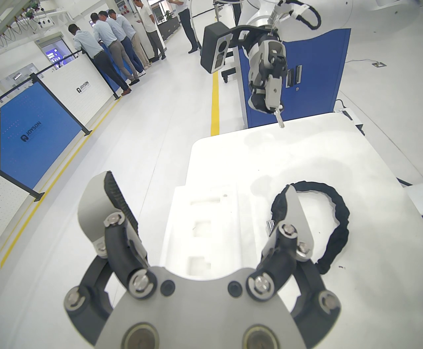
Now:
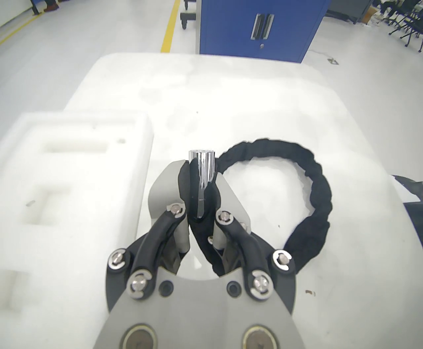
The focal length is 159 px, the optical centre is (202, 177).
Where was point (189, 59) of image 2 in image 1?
[246, 133]
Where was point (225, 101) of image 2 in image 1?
[274, 159]
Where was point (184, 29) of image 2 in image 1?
[226, 82]
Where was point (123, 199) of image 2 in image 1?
[235, 223]
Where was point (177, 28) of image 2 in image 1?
[220, 83]
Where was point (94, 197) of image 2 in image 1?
[221, 223]
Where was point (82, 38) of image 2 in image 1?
[154, 111]
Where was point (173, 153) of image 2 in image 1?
[250, 197]
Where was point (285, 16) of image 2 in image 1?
[311, 63]
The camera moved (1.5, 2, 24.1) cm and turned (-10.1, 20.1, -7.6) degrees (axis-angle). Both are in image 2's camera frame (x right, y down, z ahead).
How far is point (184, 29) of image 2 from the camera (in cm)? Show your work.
Match in image 1: (226, 82)
Lens distortion: too large to triangulate
Depth by eye ≈ 194.6 cm
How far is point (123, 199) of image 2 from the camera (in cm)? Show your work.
Match in image 1: (235, 223)
Lens distortion: small
With the camera's turn undone = (235, 223) rotated by (10.1, -20.1, 7.6) degrees = (174, 194)
Parallax in x = 174 - 123 = 51 px
Pixels from centre = 174 - 202 = -28 px
Depth = (focal length × move right - pixels from centre × move ahead) / parallax = (159 × 1.5 - (-28) × 24.1) / 51 = (238.5 - (-674.8)) / 51 = 913.3 / 51 = 17.9 cm
